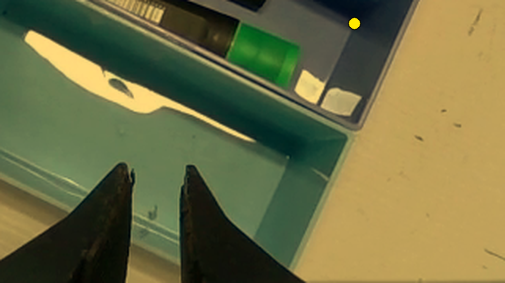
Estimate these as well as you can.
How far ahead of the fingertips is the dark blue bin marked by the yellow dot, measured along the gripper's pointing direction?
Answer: 14.7 cm
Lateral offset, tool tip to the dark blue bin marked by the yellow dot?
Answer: 9.2 cm to the right
